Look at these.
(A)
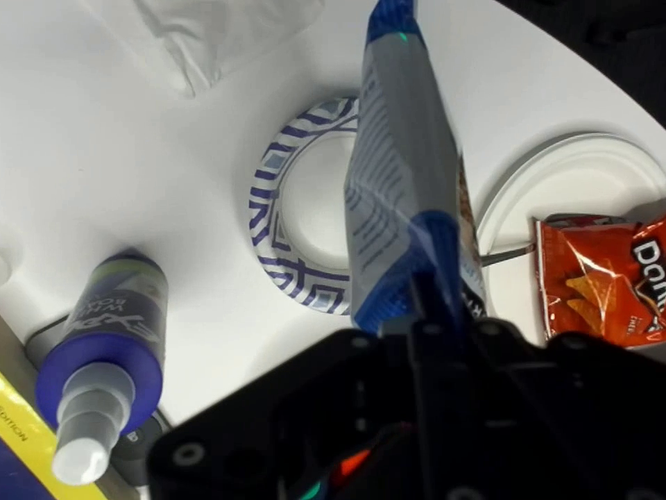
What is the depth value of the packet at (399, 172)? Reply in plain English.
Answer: I'd estimate 16.3 cm.
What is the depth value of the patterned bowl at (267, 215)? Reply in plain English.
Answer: Estimated at 33.1 cm.
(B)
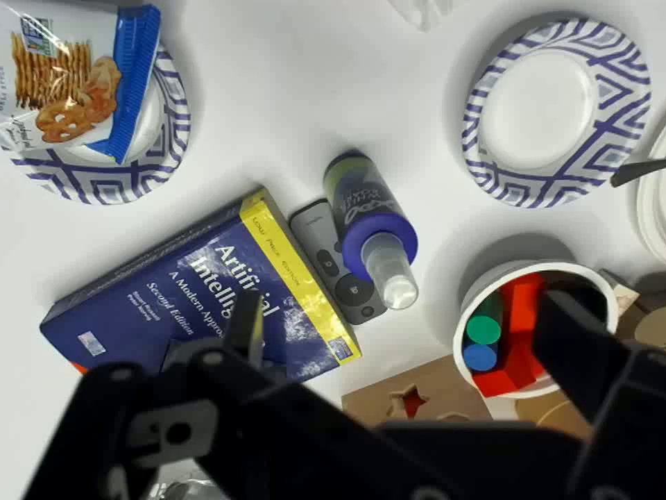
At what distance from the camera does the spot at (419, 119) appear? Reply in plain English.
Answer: I'd say 43.9 cm.
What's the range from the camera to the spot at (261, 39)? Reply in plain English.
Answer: The spot at (261, 39) sits about 39.4 cm away.
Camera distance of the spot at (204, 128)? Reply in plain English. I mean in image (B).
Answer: Estimated at 42.0 cm.
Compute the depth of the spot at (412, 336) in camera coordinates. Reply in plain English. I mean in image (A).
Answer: It's about 12.3 cm away.
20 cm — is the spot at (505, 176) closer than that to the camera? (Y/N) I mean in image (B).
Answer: N
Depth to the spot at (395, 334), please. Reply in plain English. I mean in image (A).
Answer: Close to 13.4 cm.
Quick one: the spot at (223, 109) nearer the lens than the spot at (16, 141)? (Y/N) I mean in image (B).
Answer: N
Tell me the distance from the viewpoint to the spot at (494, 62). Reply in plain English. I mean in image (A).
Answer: Roughly 38.7 cm.
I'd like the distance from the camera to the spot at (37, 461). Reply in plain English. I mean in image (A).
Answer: It's about 31.2 cm away.
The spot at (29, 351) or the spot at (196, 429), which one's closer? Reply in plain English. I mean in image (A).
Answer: That would be the spot at (196, 429).
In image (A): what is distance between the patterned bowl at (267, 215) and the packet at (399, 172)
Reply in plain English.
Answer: It comes to 18.0 cm.
